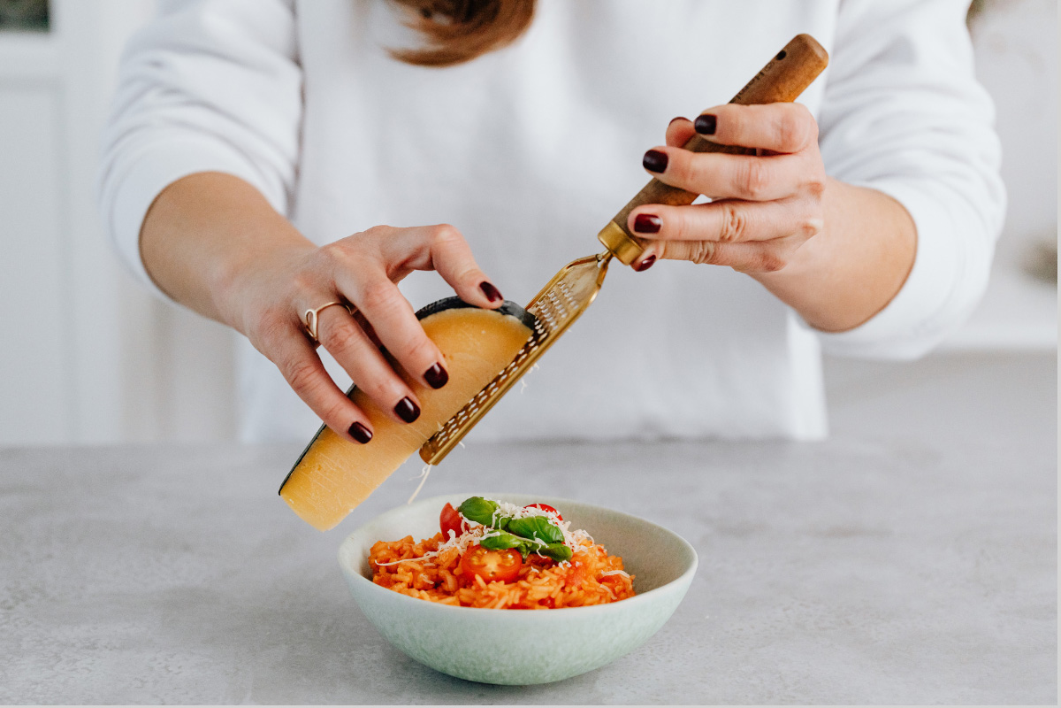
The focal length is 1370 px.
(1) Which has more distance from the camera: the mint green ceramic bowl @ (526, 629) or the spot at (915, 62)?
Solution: spot at (915, 62)
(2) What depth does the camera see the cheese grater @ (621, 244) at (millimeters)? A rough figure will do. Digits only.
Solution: 707
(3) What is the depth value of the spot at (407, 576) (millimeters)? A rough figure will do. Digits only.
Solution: 707
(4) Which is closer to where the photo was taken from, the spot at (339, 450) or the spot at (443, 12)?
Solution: spot at (339, 450)
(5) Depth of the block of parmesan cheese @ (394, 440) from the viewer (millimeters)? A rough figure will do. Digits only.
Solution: 749
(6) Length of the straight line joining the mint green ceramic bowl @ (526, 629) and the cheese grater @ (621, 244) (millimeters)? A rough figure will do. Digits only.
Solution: 201
